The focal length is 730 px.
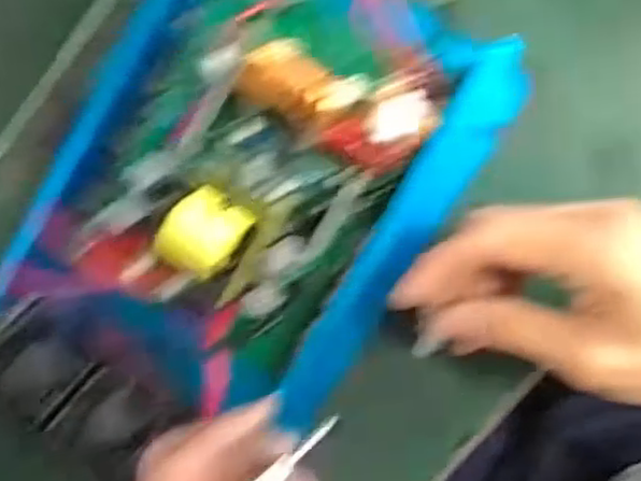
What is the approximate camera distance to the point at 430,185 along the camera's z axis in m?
0.325

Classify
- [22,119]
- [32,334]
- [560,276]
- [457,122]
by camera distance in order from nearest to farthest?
[560,276], [457,122], [32,334], [22,119]

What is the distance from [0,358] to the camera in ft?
1.153

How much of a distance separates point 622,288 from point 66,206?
0.239 meters

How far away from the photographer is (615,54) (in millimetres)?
359

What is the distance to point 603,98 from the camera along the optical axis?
363mm

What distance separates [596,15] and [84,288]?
0.919 ft

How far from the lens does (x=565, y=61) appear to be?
364 mm

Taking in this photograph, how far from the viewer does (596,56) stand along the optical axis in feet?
1.187

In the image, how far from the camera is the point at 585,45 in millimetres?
362

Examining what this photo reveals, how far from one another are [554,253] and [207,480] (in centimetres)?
15.3

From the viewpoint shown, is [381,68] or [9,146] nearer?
[381,68]

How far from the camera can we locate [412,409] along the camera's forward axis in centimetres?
40.0

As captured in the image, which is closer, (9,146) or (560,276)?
(560,276)

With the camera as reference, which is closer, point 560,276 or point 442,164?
point 560,276

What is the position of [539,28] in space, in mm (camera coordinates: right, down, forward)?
(109, -105, 364)

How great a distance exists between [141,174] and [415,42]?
137 mm

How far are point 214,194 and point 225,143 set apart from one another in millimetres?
27

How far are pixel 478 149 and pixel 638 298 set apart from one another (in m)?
0.107

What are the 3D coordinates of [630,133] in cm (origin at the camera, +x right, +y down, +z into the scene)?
(15.6, -5.3, 36.3)

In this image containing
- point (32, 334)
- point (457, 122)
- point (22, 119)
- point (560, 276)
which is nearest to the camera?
point (560, 276)

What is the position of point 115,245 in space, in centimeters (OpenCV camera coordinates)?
(-9.6, 0.3, 35.1)

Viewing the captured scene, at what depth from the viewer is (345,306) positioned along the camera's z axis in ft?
1.055
